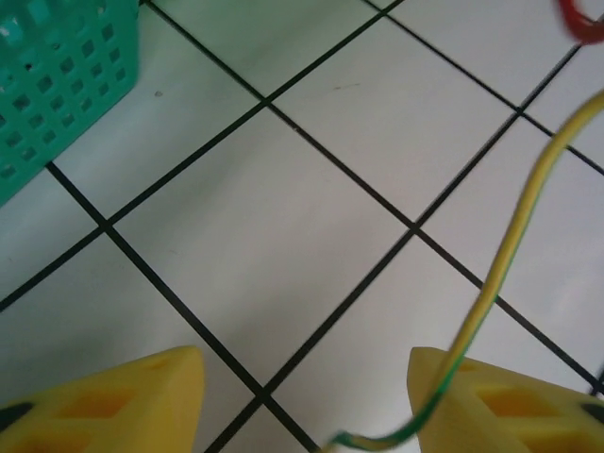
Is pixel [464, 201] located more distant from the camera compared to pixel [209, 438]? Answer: Yes
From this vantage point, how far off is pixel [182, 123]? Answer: 0.187 m
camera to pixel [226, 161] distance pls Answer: 0.181 m
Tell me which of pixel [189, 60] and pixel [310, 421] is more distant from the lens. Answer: Pixel [189, 60]
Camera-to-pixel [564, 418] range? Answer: 0.060 m
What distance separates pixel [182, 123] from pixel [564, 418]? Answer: 0.183 m
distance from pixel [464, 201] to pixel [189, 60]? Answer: 0.162 m
